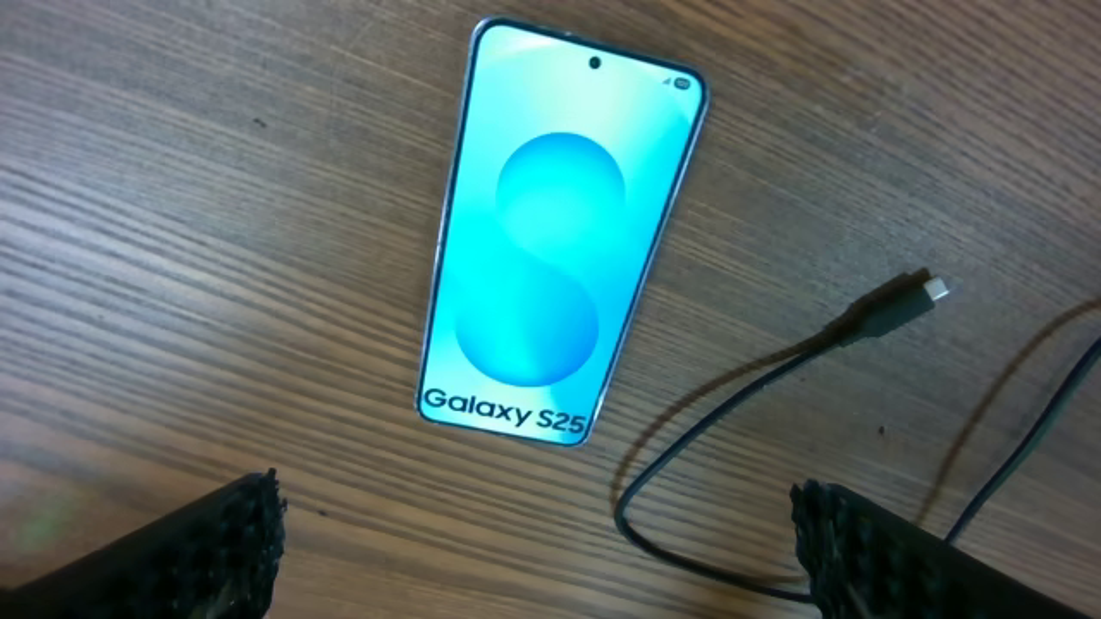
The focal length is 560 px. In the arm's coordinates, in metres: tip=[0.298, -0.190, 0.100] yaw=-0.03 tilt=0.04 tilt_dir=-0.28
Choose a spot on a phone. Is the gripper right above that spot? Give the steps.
Phone: at (582, 110)
Going straight down, the gripper lands at: (536, 269)
Offset right in the image ~ 0.013 m
Offset up in the image ~ 0.051 m
Image right, in the arm's axes = (cos(yaw), sin(yaw)) = (cos(-0.03), sin(-0.03)) = (1.000, -0.030)
Image up, in the arm's axes = (-sin(yaw), cos(yaw)) = (0.030, 1.000)
Move = offset right * image right + offset up * image up = 0.013 * (1.000, -0.030) + 0.051 * (0.030, 1.000) = (0.015, 0.051) m
Target = tip + move = (0.298, -0.190) + (0.015, 0.051) = (0.313, -0.139) m
Distance to move = sqrt(0.015**2 + 0.051**2) = 0.053 m
Lined up (within 0.02 m)? 0.053 >= 0.02, so no
